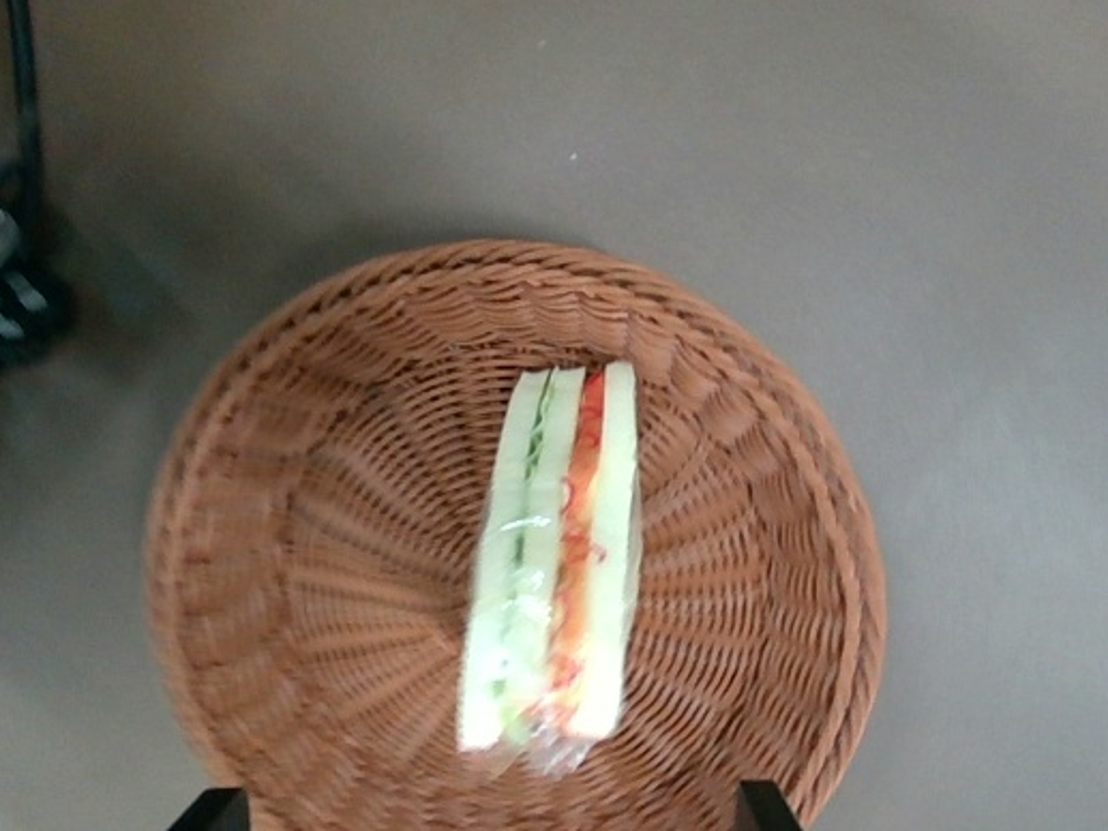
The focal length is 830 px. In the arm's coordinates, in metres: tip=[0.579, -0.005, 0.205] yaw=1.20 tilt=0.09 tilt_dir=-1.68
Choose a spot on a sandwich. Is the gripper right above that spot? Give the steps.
Sandwich: pixel (554, 560)
Going straight down, the gripper lands at: (595, 623)
Error right in the image ≈ -0.014 m
Error up in the image ≈ 0.018 m
Image right, in the arm's axes = (cos(yaw), sin(yaw)) = (cos(1.20), sin(1.20)) = (0.362, 0.932)
Image up, in the arm's axes = (-sin(yaw), cos(yaw)) = (-0.932, 0.362)
Move = error right · image right + error up · image up = -0.014 · (0.362, 0.932) + 0.018 · (-0.932, 0.362) = (-0.022, -0.007) m
New position = tip + move = (0.579, -0.005) + (-0.022, -0.007) = (0.557, -0.012) m
Length of the move = √((-0.022)² + (-0.007)²) = 0.023 m
Lined up (within 0.02 m)? 0.023 ≥ 0.02, so no
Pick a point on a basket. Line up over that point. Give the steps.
Basket: pixel (324, 635)
Going straight down, the gripper lands at: (595, 623)
Error right in the image ≈ -0.134 m
Error up in the image ≈ -0.040 m
Image right, in the arm's axes = (cos(yaw), sin(yaw)) = (cos(1.20), sin(1.20)) = (0.362, 0.932)
Image up, in the arm's axes = (-sin(yaw), cos(yaw)) = (-0.932, 0.362)
Move = error right · image right + error up · image up = -0.134 · (0.362, 0.932) + (-0.040) · (-0.932, 0.362) = (-0.011, -0.139) m
New position = tip + move = (0.579, -0.005) + (-0.011, -0.139) = (0.568, -0.144) m
Length of the move = √((-0.011)² + (-0.139)²) = 0.139 m
Lined up before the move (within 0.02 m)? 0.139 ≥ 0.02, so no
